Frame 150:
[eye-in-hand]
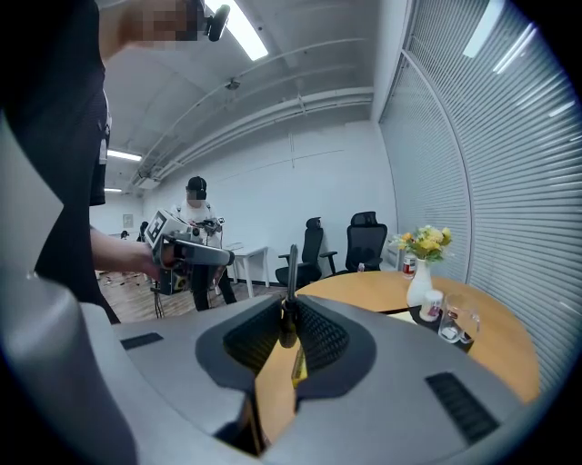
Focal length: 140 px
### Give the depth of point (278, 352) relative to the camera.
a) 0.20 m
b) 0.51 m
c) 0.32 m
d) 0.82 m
c

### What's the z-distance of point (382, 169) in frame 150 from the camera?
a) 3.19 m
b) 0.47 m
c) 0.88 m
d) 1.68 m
d

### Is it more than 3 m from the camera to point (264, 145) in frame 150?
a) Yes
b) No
b

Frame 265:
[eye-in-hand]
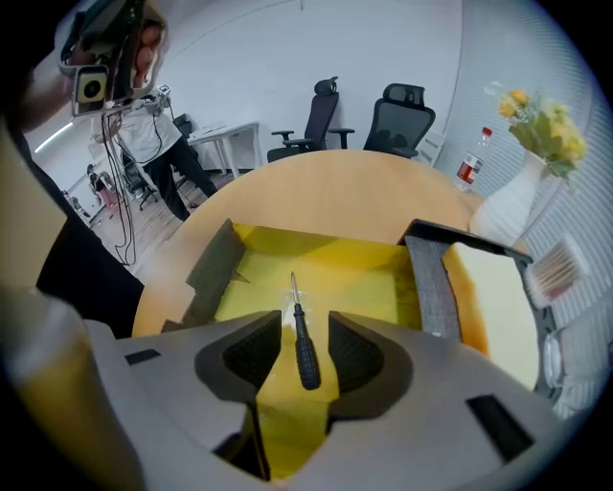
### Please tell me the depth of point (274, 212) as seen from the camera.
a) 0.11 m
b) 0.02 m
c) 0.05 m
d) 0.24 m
d

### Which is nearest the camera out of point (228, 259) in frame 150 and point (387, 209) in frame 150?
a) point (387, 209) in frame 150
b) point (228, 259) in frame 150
b

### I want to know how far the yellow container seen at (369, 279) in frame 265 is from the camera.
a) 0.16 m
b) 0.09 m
a

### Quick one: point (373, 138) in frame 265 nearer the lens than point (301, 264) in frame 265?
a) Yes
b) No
b

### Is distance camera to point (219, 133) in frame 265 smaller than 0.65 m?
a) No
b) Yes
a

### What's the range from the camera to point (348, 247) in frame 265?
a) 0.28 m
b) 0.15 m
b

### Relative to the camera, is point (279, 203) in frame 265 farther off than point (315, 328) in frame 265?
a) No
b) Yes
b

